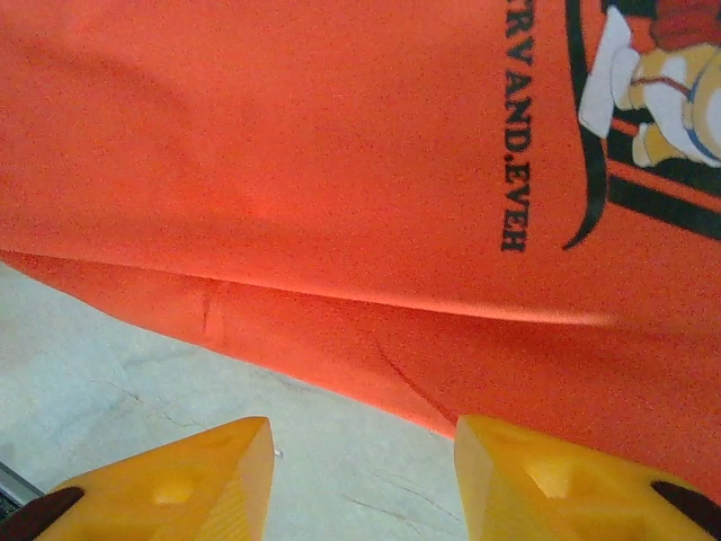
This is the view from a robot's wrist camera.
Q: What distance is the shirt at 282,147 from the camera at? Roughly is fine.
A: around 13 centimeters
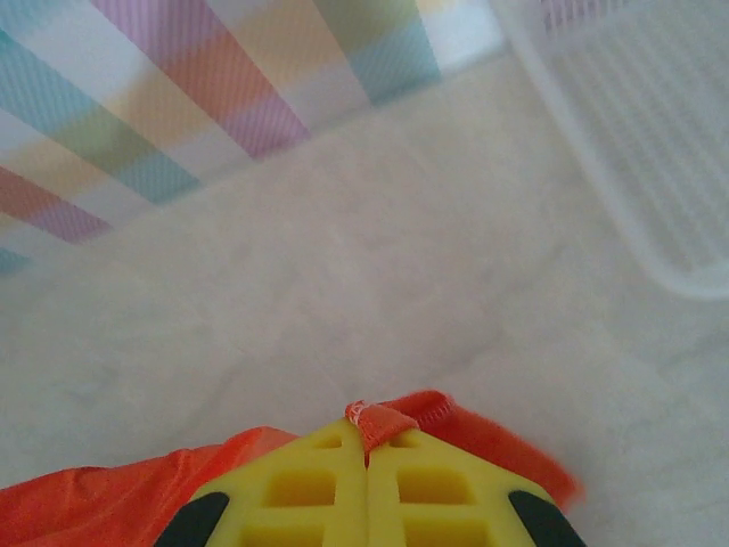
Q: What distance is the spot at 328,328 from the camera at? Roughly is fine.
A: around 46 centimeters
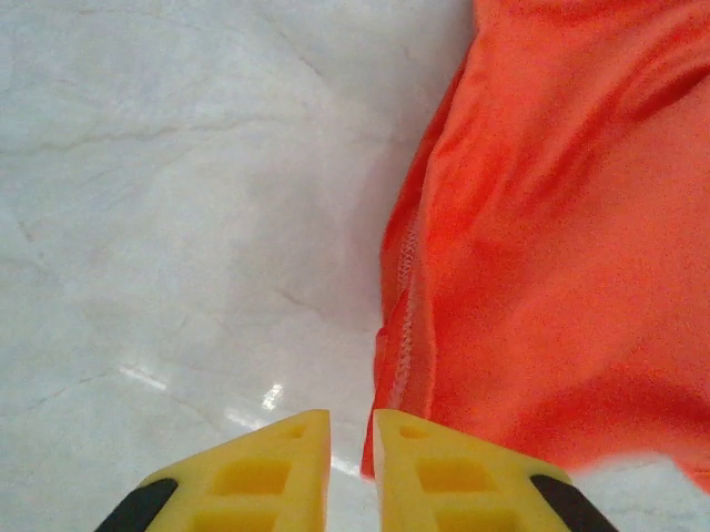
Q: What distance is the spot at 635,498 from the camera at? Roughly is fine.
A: around 25 centimeters
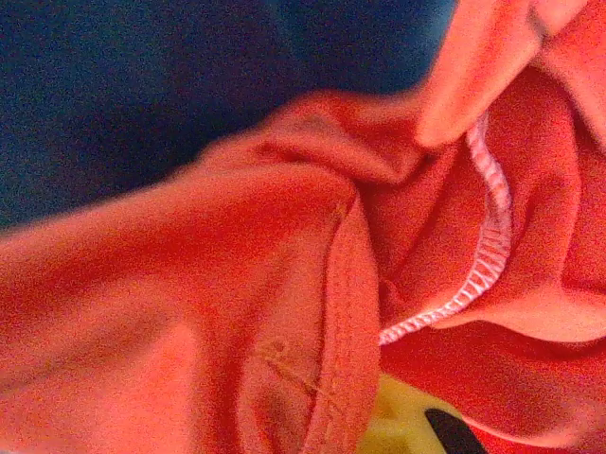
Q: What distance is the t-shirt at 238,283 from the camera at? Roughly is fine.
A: around 9 centimeters
